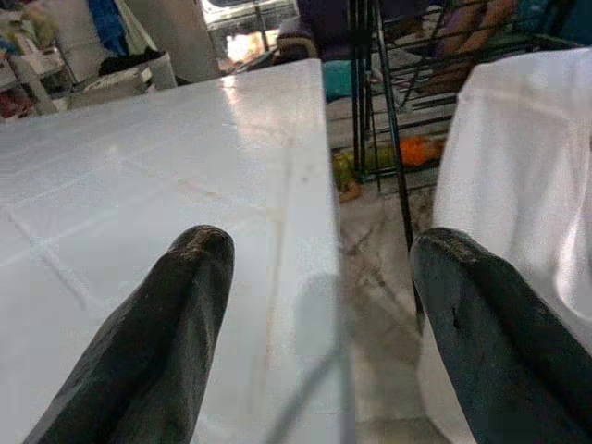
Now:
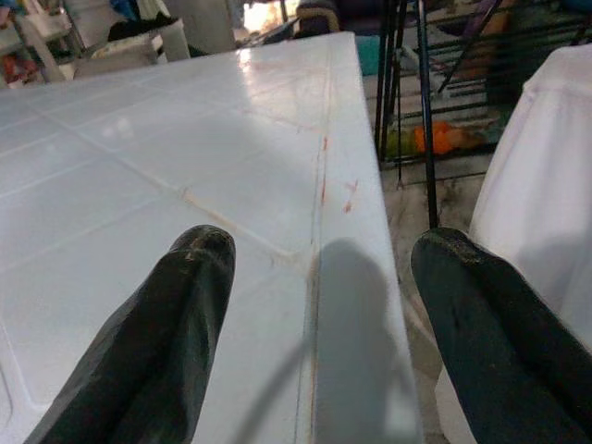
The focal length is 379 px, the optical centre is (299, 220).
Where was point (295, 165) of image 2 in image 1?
[263, 162]
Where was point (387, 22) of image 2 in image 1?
[354, 48]
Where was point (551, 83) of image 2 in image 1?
[478, 92]
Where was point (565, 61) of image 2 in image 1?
[486, 73]
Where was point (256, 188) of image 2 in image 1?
[232, 180]
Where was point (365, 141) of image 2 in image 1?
[317, 142]
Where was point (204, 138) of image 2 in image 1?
[192, 149]
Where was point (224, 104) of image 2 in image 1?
[208, 123]
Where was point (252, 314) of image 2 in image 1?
hidden
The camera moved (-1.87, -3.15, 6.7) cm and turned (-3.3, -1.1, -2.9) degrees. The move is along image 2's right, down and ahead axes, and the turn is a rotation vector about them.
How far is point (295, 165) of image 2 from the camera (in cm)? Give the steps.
In image 1: (263, 162)
Lens distortion: small
Without the rotation = (263, 162) rotated by (3.3, 1.1, 2.9) degrees = (274, 138)
Disparity in y = 138 − 165 = -27 px
Pixels from centre = 138 − 220 = -82 px
Depth = (focal length × move down − pixels from centre × move ahead) / disparity = (379 × (-3.15) − (-82) × 6.7) / (-27) = (-1193.85 − (-549.4)) / (-27) = -644.45 / (-27) = 23.9 cm
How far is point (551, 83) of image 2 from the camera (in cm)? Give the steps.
In image 1: (478, 92)
Lens distortion: small
Without the rotation = (478, 92) rotated by (3.3, 1.1, 2.9) degrees = (498, 76)
Disparity in x = 498 − 551 = -53 px
Pixels from centre = 498 − 299 = 199 px
Depth = (focal length × move right − pixels from centre × move ahead) / disparity = (379 × (-1.87) − 199 × 6.7) / (-53) = (-708.73 − 1333.3) / (-53) = -2042.03 / (-53) = 38.5 cm
